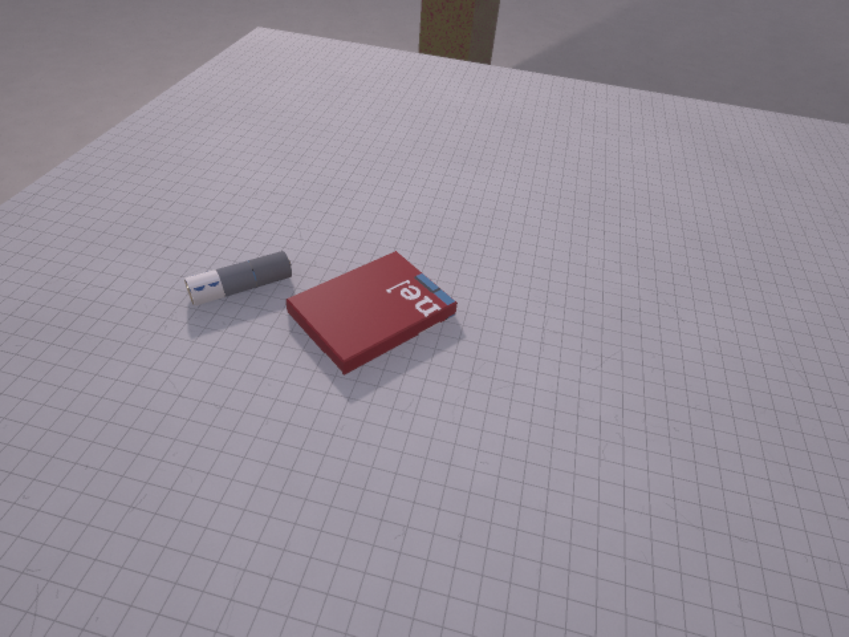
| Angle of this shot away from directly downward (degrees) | 45 degrees |
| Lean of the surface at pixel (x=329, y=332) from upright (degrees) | 89 degrees |
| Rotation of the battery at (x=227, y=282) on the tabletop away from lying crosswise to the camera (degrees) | 31 degrees |
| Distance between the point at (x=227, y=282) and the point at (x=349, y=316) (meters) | 0.06 m |
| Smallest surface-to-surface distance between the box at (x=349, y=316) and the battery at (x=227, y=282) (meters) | 0.02 m |
